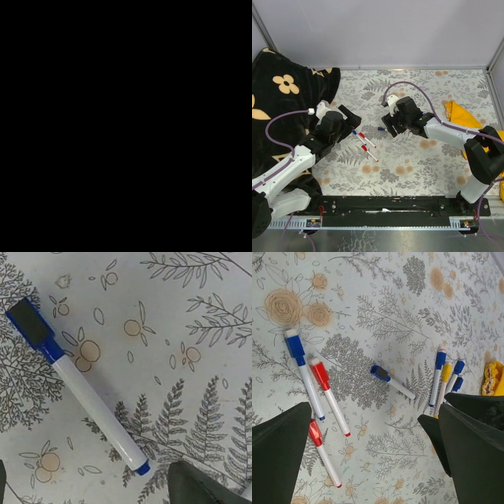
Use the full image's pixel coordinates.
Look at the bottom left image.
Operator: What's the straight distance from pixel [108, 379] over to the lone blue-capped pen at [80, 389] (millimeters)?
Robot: Around 17 mm.
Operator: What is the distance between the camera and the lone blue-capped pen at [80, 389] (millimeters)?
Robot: Around 208 mm.
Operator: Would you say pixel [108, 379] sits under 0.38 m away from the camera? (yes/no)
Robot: Yes.
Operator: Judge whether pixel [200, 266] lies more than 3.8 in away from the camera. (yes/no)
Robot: Yes.
